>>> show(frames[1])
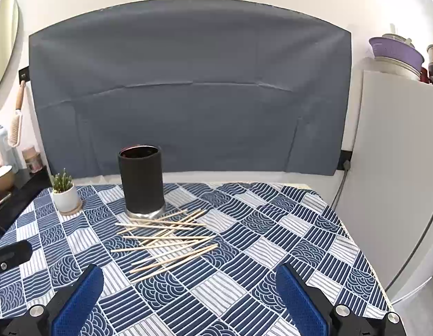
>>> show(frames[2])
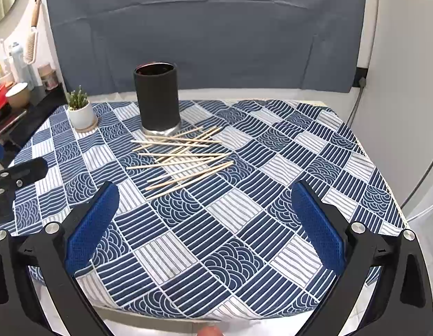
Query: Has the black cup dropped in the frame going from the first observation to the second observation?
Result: No
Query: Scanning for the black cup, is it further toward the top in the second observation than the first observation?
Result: Yes
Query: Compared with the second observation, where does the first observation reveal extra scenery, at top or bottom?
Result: Top
